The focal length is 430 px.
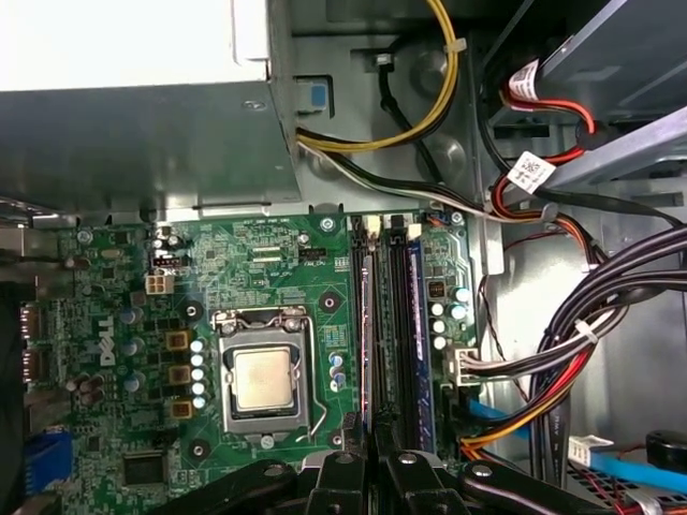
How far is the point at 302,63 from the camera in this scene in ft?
0.822

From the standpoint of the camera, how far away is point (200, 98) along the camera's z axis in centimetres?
10.2

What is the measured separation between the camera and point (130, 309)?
225mm

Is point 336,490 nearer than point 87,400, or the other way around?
point 336,490

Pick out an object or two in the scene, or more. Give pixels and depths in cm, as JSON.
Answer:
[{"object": "silver chip", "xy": [263, 382], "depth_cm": 22.6}, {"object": "white panel", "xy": [118, 42], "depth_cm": 9.4}]

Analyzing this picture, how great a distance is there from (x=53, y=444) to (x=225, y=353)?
0.097 meters

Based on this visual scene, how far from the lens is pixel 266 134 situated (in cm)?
13.1

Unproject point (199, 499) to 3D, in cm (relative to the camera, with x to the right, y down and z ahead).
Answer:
(-2.9, 4.8, 8.5)

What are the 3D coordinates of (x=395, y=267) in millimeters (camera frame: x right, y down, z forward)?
(29, 2, 229)

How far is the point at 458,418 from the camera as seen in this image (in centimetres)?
21.1

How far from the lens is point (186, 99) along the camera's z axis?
0.336ft

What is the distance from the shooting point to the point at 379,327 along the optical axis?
0.229 meters

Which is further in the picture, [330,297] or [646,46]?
[330,297]

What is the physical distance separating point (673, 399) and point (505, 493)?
0.246 meters

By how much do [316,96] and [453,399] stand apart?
18.7 centimetres

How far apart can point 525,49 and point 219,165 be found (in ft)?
0.461

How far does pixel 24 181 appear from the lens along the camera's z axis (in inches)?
6.56

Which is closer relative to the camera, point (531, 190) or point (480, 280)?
point (531, 190)
